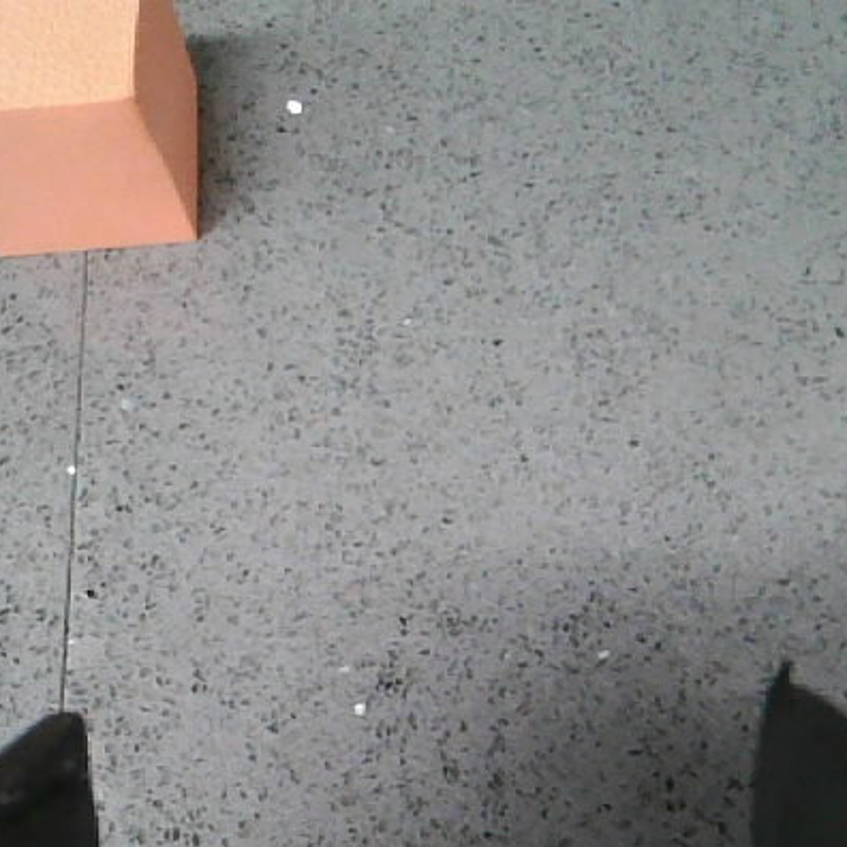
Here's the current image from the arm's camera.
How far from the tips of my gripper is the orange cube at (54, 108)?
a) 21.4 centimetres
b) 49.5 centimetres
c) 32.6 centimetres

a

